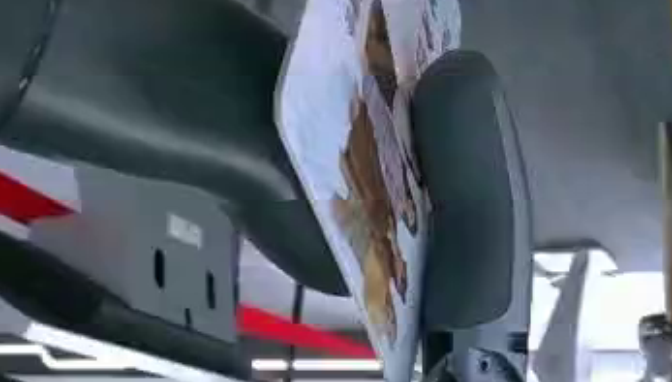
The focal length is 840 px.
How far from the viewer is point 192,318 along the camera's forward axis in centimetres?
104.0

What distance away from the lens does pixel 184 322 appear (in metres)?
1.023

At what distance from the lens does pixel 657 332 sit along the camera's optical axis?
5.601ft

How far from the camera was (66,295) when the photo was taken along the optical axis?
0.909 metres

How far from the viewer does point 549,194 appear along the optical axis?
3.023 meters

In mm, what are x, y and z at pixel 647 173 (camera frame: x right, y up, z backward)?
(1064, 61, -2771)

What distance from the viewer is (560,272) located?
3775 mm

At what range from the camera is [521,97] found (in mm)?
2378

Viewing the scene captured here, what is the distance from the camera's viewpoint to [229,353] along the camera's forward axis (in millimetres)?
1071

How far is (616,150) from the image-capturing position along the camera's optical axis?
2630mm

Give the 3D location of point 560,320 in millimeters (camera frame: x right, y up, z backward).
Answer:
(956, -551, -3447)

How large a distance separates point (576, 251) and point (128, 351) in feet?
9.605

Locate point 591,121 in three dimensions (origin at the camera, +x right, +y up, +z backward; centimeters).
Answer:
(76.7, 20.9, -246.4)
